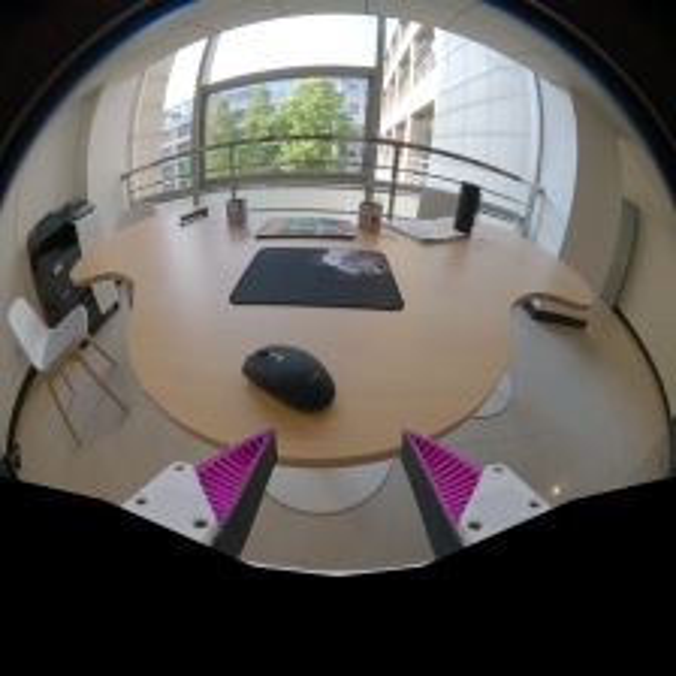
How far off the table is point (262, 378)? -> approx. 0.021 metres
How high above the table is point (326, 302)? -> approx. 0.000 metres
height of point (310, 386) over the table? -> approx. 0.027 metres
